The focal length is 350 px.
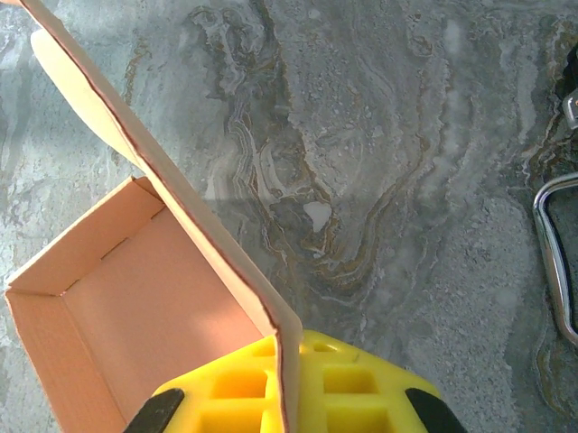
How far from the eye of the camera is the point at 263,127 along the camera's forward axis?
0.270 metres

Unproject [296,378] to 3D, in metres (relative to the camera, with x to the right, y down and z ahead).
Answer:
(0.001, 0.031, 0.067)

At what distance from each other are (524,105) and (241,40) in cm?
22.6

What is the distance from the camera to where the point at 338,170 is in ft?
0.824

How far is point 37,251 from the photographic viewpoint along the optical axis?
10.23 inches

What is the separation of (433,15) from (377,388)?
310 mm

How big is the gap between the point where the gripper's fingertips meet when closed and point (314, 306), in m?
0.134

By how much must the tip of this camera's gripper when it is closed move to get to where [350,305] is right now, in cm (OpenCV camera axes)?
(3.7, 2.0, 12.9)

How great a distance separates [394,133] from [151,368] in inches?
8.98

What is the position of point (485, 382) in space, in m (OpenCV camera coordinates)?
(0.112, 0.095, 0.200)

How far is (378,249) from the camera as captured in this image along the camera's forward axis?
0.231 metres

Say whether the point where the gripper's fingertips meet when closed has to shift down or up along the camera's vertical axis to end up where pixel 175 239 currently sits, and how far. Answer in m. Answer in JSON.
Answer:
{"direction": "up", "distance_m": 0.020}

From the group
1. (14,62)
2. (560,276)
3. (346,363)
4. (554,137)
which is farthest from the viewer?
(14,62)

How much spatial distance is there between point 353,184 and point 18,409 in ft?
0.870

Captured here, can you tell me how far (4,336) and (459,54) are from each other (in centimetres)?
38.9

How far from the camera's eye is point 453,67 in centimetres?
26.6

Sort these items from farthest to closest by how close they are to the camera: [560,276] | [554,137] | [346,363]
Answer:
[554,137] → [560,276] → [346,363]

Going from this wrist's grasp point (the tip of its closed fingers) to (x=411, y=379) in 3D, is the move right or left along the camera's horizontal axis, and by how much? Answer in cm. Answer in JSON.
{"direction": "right", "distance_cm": 2.2}

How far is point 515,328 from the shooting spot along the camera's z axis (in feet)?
0.678

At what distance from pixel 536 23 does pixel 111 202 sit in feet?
1.102

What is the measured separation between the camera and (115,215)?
0.225 m

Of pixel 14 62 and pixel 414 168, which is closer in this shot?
pixel 414 168

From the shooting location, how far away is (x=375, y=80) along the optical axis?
0.271 metres

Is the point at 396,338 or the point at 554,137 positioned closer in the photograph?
the point at 396,338

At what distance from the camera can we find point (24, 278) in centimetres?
21.3

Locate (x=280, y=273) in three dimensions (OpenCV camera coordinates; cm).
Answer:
(-0.6, 3.8, 23.4)

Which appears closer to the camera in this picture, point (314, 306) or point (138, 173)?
point (314, 306)
